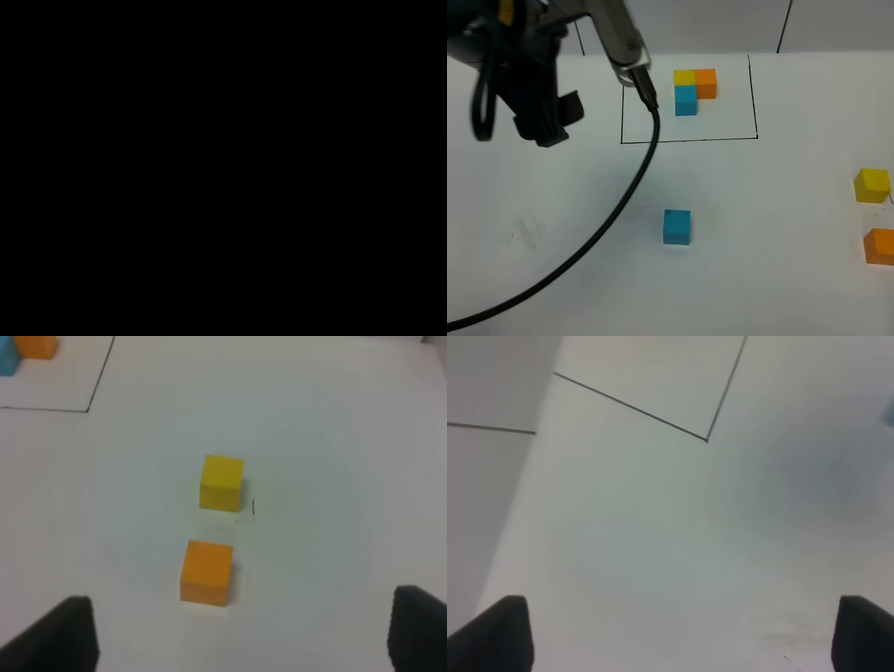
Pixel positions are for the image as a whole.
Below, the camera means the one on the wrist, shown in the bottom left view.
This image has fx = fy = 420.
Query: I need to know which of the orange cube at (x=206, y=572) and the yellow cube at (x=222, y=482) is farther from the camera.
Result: yellow cube
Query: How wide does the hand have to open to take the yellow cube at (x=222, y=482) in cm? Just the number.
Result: 4.1
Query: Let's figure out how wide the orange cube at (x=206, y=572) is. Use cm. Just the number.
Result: 4.2
